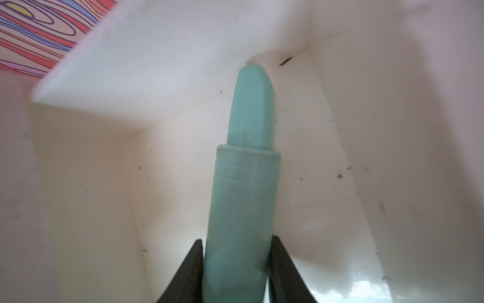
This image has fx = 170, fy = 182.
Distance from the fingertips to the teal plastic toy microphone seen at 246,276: 2.0 cm.
